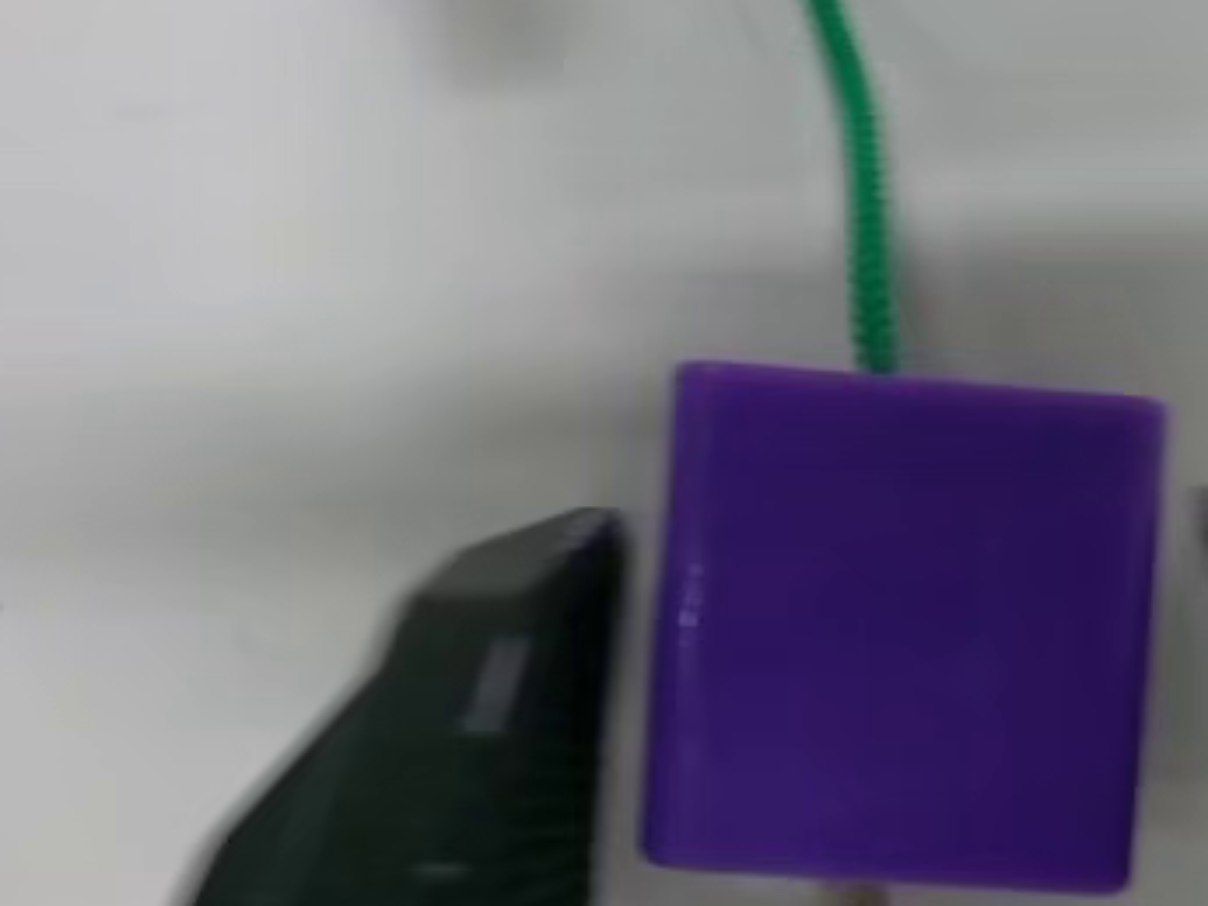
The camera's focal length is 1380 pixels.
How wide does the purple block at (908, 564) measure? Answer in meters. 0.029m.
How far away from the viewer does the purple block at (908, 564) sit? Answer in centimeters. 8.2cm.
